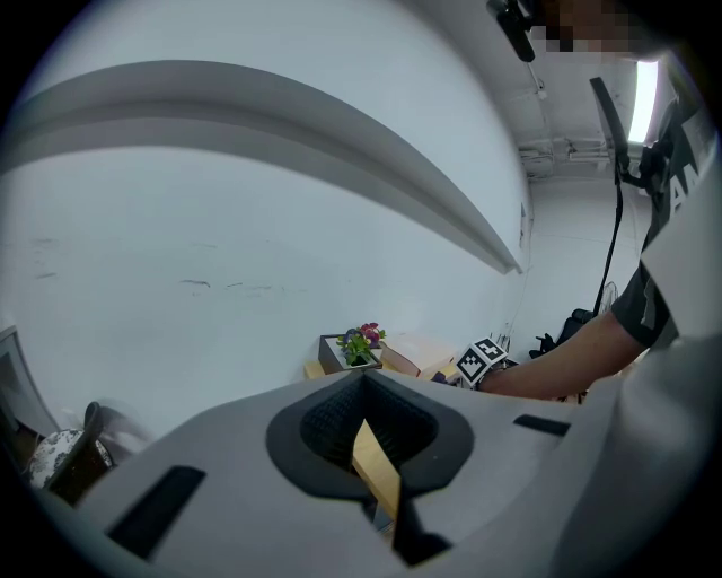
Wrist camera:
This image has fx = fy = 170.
1. What's the distance to pixel (359,150) from the camera position? No need to be exact.
480 millimetres
2. What's the distance to pixel (295,138) from the camera position? No need to be exact.
378 millimetres
3. What's the distance to pixel (299,334) from the camera position? No need to be exact.
522 millimetres
4. What's the distance to pixel (476,311) from the camera position? No need to be exact.
1365 millimetres
5. What's the distance to pixel (332,218) from the camera position? No need to be exact.
504 millimetres
